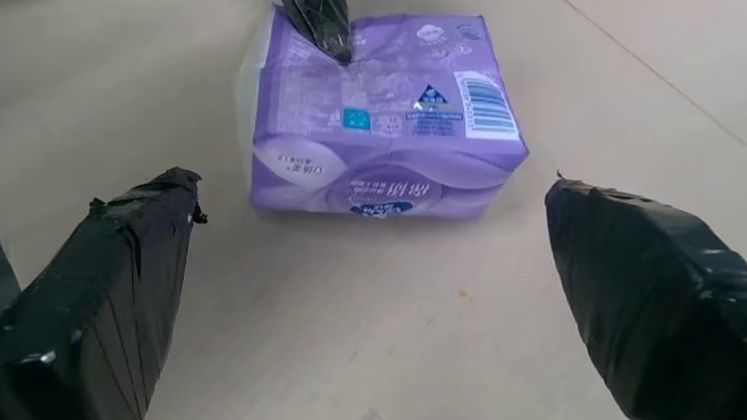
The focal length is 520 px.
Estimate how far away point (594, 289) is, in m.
0.08
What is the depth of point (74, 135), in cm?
25.4
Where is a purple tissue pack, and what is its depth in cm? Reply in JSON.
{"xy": [407, 130], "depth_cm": 20.5}
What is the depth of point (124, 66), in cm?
28.0
